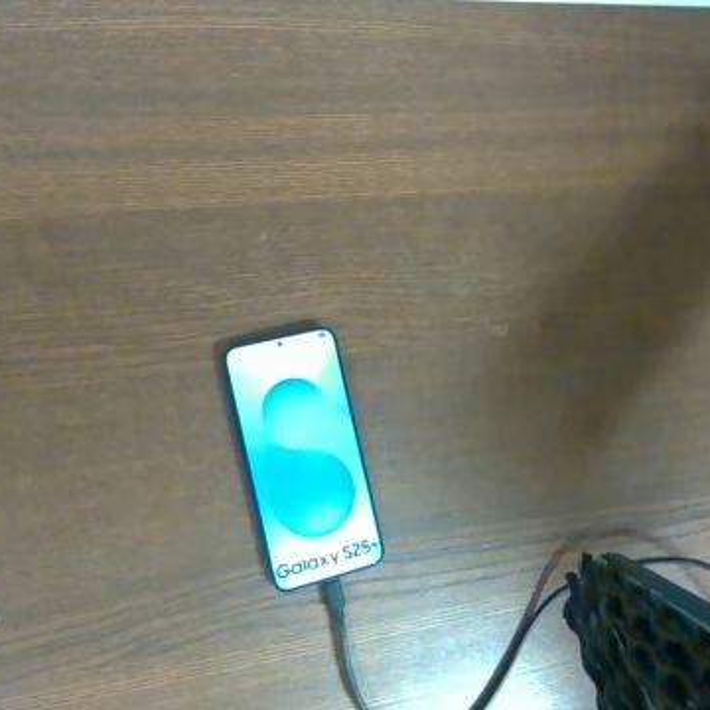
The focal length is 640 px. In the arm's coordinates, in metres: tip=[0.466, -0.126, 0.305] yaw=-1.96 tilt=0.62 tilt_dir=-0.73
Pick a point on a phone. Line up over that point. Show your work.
Phone: pixel (286, 381)
Spot straight below the gripper: (172, 472)
Gap right in the picture: about 0.070 m
Gap up in the picture: about 0.058 m
Picture right, in the arm's axes = (cos(yaw), sin(yaw)) = (cos(-1.96), sin(-1.96)) = (-0.379, -0.925)
Picture up, in the arm's axes = (-sin(yaw), cos(yaw)) = (0.925, -0.379)
Move = gap right * picture right + gap up * picture up = 0.070 * (-0.379, -0.925) + 0.058 * (0.925, -0.379) = (0.027, -0.087) m
New position = tip + move = (0.466, -0.126) + (0.027, -0.087) = (0.493, -0.213) m
Length of the move = sqrt(0.027^2 + (-0.087)^2) = 0.091 m
Lined up before moving (within 0.02 m)? 0.091 >= 0.02, so no
